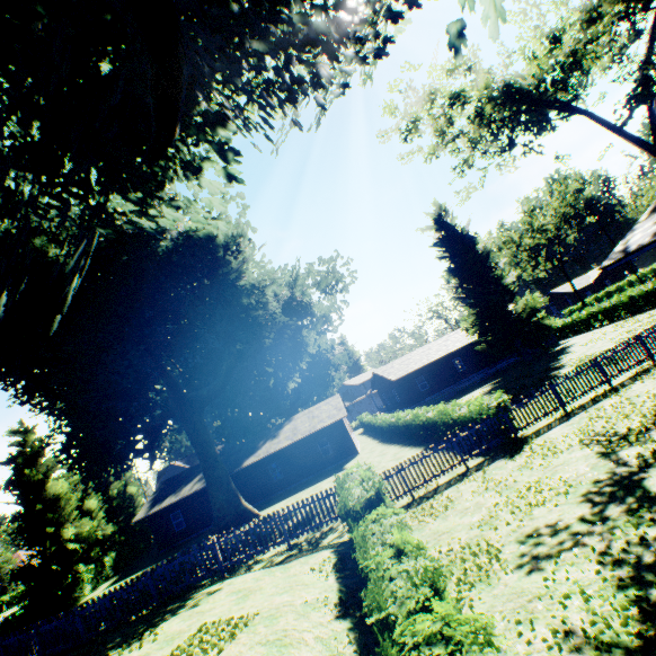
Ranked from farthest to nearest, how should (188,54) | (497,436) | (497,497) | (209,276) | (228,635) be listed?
(209,276)
(497,436)
(497,497)
(228,635)
(188,54)

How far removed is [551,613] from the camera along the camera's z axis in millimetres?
5597

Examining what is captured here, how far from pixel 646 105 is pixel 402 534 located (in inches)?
861

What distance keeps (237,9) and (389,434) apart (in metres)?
31.0

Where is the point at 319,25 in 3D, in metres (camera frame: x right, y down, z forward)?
(-0.09, -2.95, 3.64)

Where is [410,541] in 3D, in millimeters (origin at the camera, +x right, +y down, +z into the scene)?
(1455, 3784, 6268)

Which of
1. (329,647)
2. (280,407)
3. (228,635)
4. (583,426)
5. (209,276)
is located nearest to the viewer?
(329,647)

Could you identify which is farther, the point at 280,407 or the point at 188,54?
the point at 280,407

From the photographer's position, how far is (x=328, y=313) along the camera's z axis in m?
28.9

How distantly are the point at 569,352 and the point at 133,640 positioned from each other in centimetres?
3417

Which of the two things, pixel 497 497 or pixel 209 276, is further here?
pixel 209 276

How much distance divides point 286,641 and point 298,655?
41 centimetres

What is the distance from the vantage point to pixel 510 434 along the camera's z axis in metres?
14.9

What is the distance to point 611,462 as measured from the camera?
9237 mm

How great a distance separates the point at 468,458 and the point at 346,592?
7940 mm

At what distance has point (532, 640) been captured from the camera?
5.28 meters

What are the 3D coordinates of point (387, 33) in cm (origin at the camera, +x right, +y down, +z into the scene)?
(172, -861, 1094)

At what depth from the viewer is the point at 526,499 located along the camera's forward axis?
9534 millimetres

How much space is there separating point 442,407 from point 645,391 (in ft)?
31.0

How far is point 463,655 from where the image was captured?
344cm

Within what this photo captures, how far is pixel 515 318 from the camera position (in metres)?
39.0

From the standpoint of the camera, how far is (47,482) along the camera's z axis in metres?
31.4

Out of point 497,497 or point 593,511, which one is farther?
point 497,497
